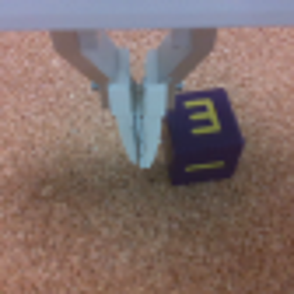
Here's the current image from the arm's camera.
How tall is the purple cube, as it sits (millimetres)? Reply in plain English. The purple cube rises 37 mm from the tabletop.
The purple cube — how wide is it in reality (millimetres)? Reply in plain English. Measured across, the purple cube comes to 35 mm.
